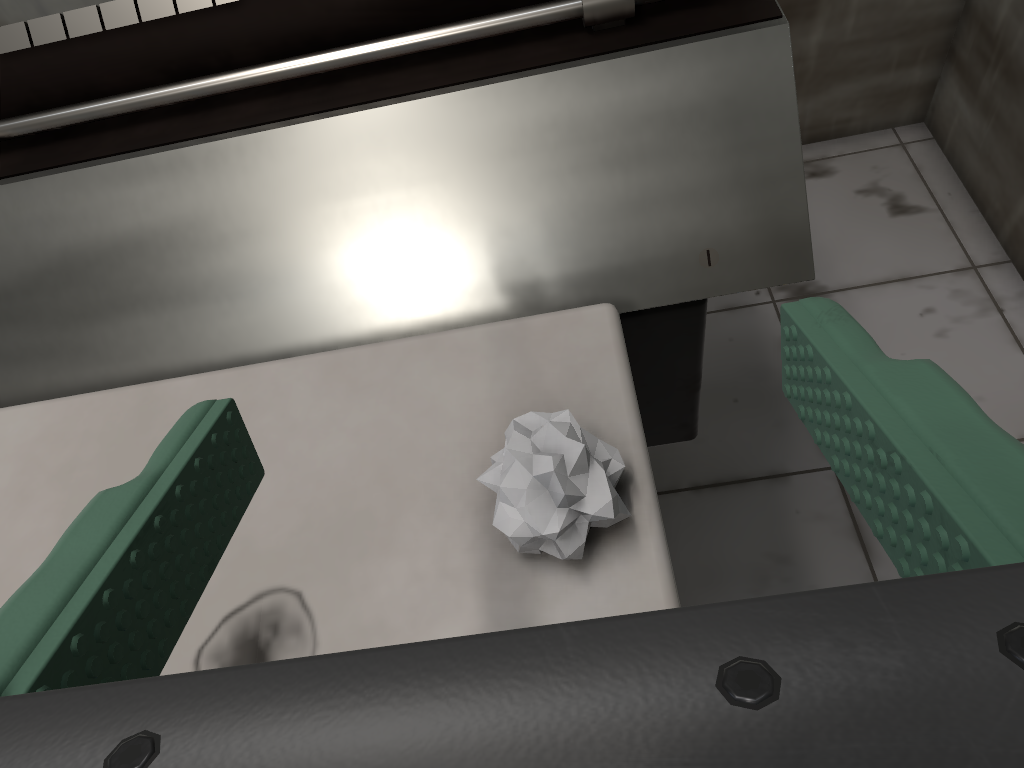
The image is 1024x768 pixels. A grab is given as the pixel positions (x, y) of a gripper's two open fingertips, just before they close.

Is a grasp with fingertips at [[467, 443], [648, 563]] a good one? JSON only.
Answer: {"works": true}

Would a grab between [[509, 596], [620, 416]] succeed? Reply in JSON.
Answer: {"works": true}

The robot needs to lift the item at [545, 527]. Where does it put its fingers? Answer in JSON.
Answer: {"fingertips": [[462, 521], [655, 465]]}

